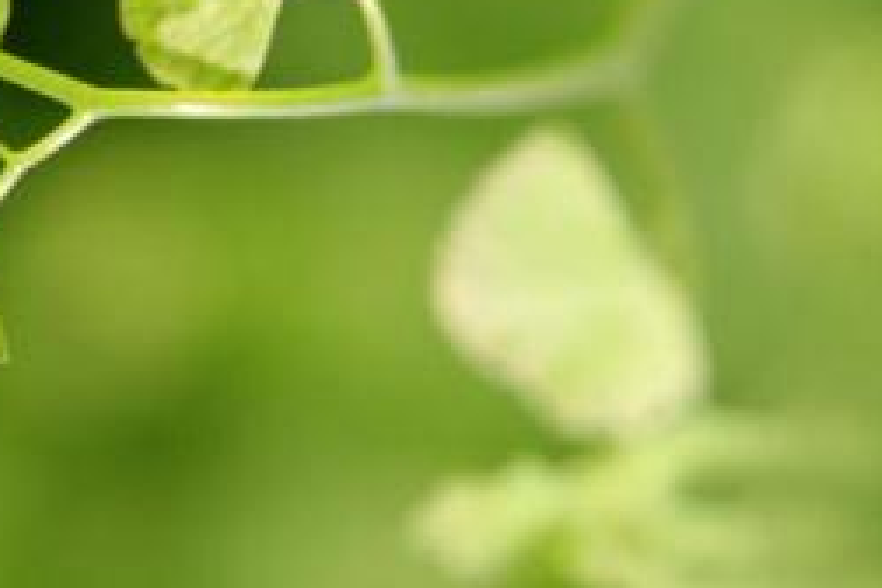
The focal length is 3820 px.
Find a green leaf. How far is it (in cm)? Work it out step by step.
Position in the image: (568, 295)
Endpoints: (484, 173), (652, 428)
Size in pixels = sqrt((652 - 484)^2 + (428 - 173)^2) = 305 px
Actual size ≈ 1.7 cm
Distance from the camera = focal length * actual size / size in pixels = 3820 * 1.7 / 305 = 21.3 cm
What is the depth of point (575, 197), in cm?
21.9
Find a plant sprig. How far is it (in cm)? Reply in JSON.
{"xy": [173, 12], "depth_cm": 18.2}
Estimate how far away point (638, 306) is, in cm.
21.9
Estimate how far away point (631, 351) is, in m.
0.217
